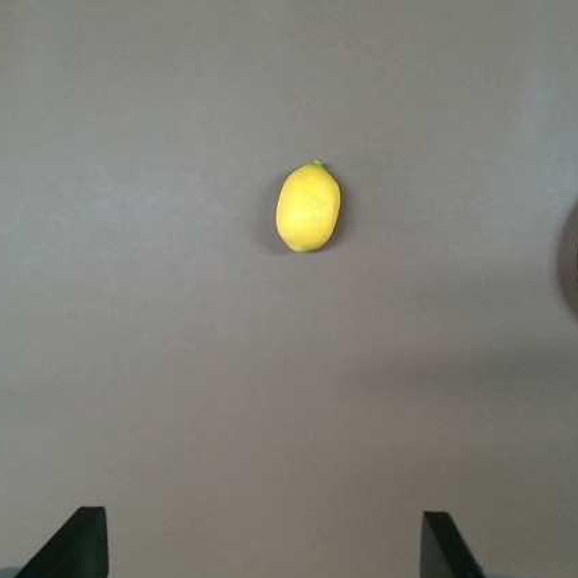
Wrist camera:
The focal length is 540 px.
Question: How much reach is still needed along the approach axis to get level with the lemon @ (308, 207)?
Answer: 36.8 centimetres.

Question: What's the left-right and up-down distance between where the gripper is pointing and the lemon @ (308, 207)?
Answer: 1.9 centimetres to the right, 15.6 centimetres up.

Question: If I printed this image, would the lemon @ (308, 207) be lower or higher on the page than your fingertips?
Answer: Higher.

